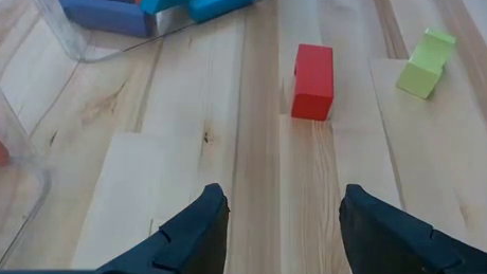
Which direction, left or right as seen in the image, should the yellow-green block at [420, 76] be nudged to get it closer to the red block at [314, 88]?
A) left B) right
A) left
Trimming the picture from its left side, which would disappear sooner: the red block at [314, 88] or the yellow-green block at [420, 76]?
A) the red block B) the yellow-green block
A) the red block
